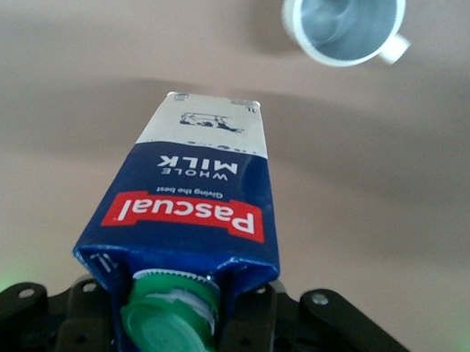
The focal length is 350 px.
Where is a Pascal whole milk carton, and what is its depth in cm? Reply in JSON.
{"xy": [188, 200], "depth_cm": 13.2}
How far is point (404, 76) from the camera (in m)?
0.373
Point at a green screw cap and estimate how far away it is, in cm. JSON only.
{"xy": [168, 316], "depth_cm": 10.5}
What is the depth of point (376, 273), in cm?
47.0
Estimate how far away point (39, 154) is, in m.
0.444
